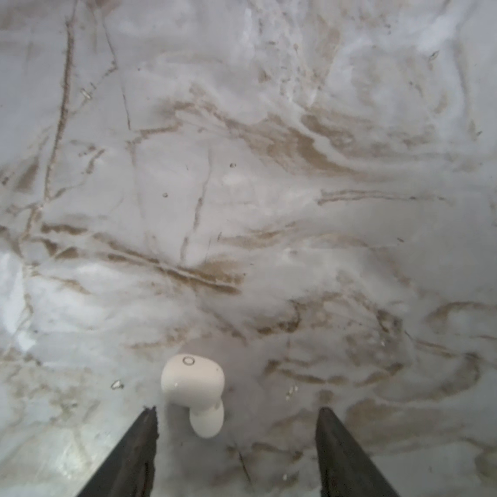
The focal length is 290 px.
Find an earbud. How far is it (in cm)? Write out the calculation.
Location: (193, 379)
Edge pixels: (191, 425), (193, 355)
Size in pixels = √((193 − 191)² + (425 − 355)²) = 70 px
Real size ≈ 2.4 cm
Depth = focal length × real size / size in pixels = 290 × 2.4 / 70 = 9.9 cm
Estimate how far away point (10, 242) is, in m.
0.11
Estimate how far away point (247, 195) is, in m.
0.12
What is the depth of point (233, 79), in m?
0.12
